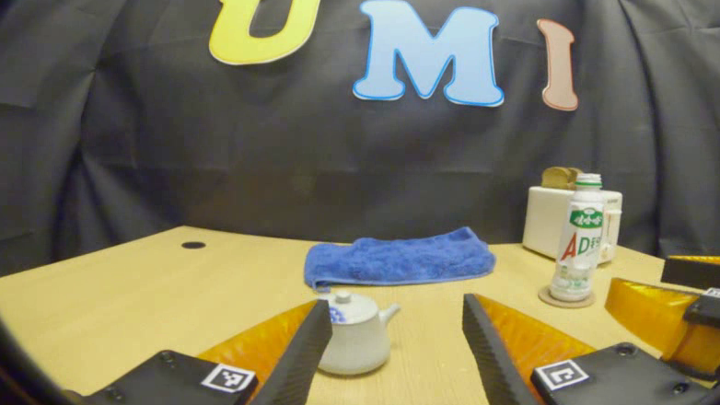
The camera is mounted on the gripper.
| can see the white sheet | no |
| farthest of point (240, 341) and point (375, 104) | point (375, 104) |
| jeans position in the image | not found |
